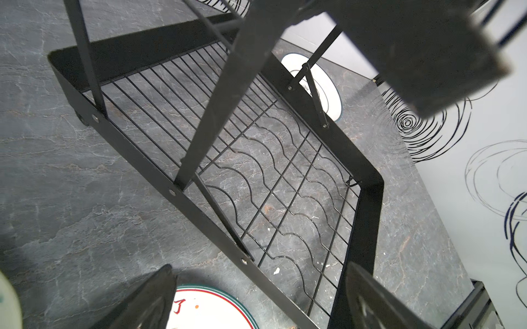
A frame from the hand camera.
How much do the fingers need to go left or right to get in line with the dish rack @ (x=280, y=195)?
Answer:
right 31 mm
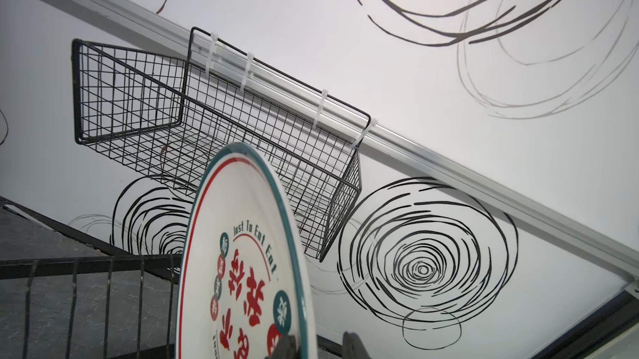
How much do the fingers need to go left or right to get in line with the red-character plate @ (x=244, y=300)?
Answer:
left 44 mm
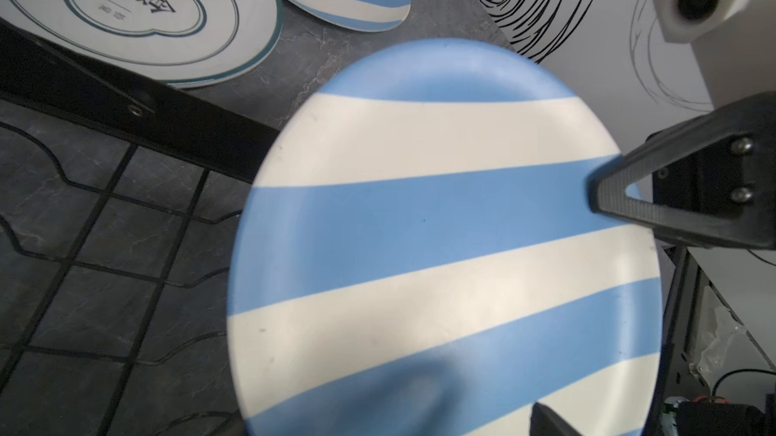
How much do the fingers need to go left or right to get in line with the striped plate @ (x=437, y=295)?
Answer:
right 17 mm
